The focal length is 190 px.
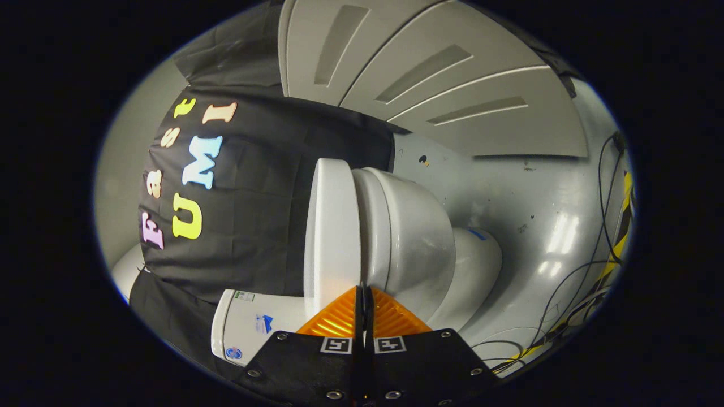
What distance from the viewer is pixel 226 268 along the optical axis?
2.853ft

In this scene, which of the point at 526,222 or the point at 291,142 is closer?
the point at 526,222

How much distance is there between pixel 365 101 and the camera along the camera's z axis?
0.902ft

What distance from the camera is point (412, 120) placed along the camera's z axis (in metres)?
0.32

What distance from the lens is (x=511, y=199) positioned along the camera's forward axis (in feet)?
1.17

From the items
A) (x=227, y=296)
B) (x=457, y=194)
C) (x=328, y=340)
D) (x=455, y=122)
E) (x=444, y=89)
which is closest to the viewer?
(x=328, y=340)

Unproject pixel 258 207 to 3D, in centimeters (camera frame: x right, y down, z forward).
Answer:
(-59.5, -2.5, 89.6)

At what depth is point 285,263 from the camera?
38.02 inches

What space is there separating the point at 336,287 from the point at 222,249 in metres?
1.16

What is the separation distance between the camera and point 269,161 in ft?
2.88

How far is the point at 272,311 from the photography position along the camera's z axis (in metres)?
0.36

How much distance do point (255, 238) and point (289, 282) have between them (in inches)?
14.44

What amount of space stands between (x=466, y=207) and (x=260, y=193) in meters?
0.96

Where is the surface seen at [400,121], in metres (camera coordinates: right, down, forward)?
(0.069, -0.212, 0.338)

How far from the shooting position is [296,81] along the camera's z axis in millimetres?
209

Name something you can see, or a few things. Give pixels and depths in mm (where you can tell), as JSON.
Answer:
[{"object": "black cloth wall", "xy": [254, 226], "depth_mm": 902}, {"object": "pedestal", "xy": [475, 265]}, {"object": "tank", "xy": [249, 325], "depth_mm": 286}]

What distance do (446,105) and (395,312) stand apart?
307mm
